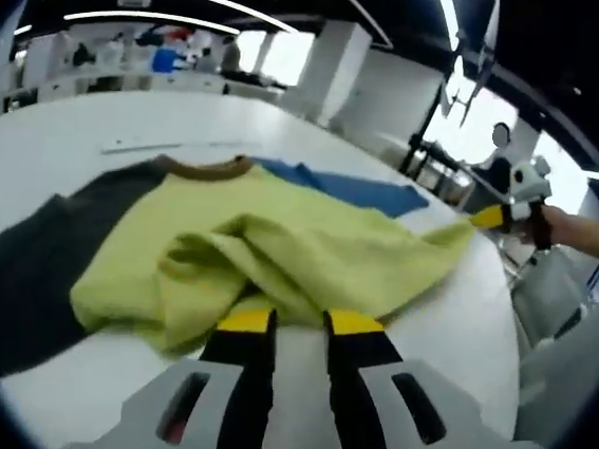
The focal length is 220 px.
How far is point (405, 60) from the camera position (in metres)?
3.377

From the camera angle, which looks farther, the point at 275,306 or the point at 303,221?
the point at 303,221

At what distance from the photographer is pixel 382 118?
398.2 cm

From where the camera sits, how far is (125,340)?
0.079m

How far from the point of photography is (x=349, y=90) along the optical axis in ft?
12.538

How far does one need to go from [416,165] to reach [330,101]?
2.628 meters

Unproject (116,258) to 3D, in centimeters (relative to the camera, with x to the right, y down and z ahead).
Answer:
(-12.2, 2.4, 11.2)

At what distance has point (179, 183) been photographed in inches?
8.06

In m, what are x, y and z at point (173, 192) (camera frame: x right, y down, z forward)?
(-0.121, -0.029, 0.190)

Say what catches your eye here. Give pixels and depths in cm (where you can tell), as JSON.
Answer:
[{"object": "white table", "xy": [45, 147]}, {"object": "garment", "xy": [301, 248], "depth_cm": 13.9}, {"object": "stand", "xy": [422, 126], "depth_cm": 76.8}, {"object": "seated person", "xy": [495, 143]}]

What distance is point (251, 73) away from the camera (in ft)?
7.252

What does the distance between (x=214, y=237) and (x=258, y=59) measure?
240.21 inches

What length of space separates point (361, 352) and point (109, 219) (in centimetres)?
19.1

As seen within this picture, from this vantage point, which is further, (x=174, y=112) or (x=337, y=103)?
(x=337, y=103)

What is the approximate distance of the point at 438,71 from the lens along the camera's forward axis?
3061 mm

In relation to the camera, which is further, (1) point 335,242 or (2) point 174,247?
(1) point 335,242

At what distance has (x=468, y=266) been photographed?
0.294 metres

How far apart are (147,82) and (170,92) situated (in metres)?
1.462
